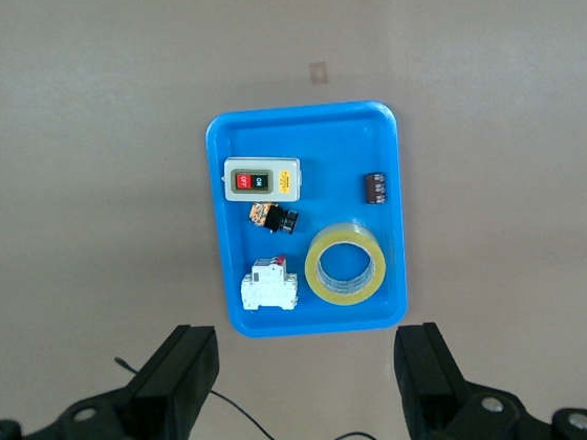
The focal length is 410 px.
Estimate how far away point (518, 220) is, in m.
0.607
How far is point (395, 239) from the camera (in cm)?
58.0
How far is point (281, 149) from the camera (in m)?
0.588
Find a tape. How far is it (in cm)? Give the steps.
Pixel: (348, 292)
Edges: (345, 223), (345, 305)
Apparent size = 305 − 223 = 82 px
Actual size ≈ 11.6 cm
Depth = focal length × actual size / apparent size = 410 × 11.6 / 82 = 58.0 cm
